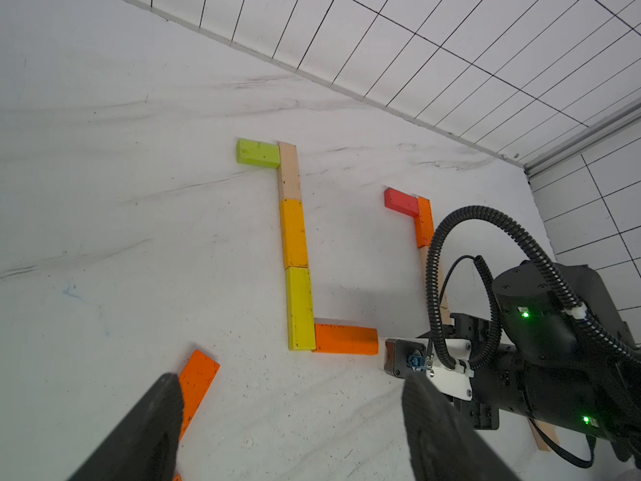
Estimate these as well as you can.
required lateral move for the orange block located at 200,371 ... Left
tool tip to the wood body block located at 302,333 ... 11in
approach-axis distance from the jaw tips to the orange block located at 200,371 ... 6in
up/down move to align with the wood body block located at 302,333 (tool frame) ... Down: 8in
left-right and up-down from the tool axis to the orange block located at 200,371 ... Left: 3in, down: 7in
